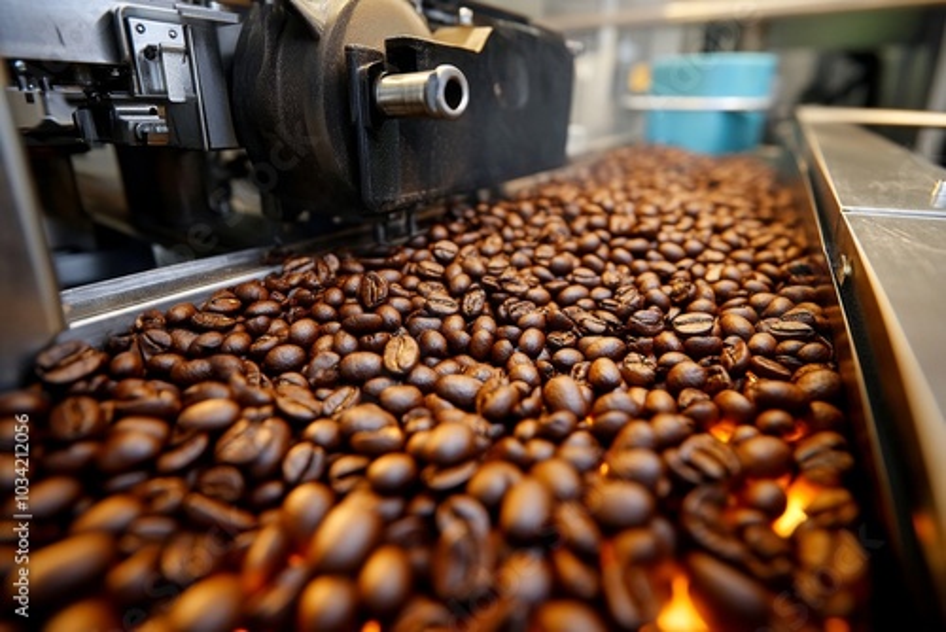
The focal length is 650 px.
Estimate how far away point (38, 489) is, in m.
0.080
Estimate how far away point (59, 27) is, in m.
0.107
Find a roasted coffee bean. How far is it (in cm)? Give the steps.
Location: (69, 566)
Edges: (8, 596), (114, 542)
Apparent span = √((114 − 8)² + (596 − 542)²) = 119 px
Actual span ≈ 1.4 cm
Depth = focal length × actual span ÷ apparent span = 650 × 1.4 ÷ 119 = 7.6 cm
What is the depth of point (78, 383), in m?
0.095
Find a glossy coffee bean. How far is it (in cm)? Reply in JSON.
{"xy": [345, 538], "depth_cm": 7.6}
